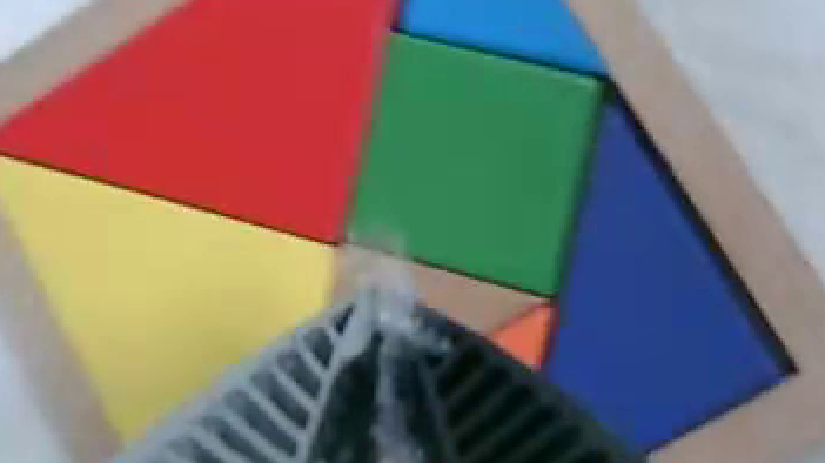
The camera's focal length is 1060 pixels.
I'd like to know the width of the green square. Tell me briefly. In reality, the green square is 3.5 cm wide.
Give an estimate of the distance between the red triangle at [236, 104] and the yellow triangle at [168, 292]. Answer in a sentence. Between the red triangle at [236, 104] and the yellow triangle at [168, 292], the distance is 3.3 cm.
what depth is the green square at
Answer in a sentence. The camera's distance to the green square comes out to 16.7 cm.
